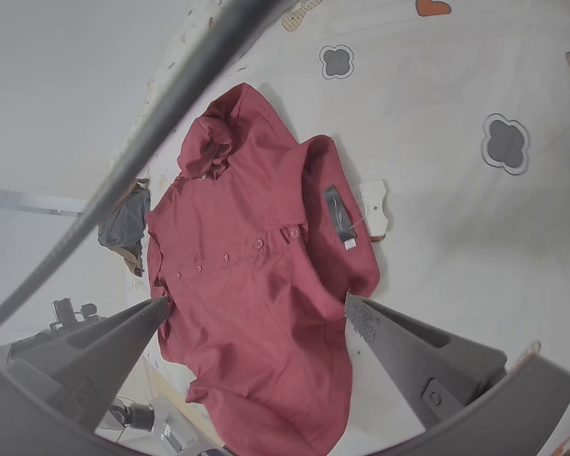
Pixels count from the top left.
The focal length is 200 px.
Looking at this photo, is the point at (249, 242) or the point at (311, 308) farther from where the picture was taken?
point at (249, 242)
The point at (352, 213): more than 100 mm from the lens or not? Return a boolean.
True
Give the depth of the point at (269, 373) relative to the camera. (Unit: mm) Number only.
225
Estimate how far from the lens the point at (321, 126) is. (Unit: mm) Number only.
211
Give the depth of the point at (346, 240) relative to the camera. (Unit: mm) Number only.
184
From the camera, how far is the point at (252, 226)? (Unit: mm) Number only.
269
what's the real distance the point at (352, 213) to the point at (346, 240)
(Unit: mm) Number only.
26
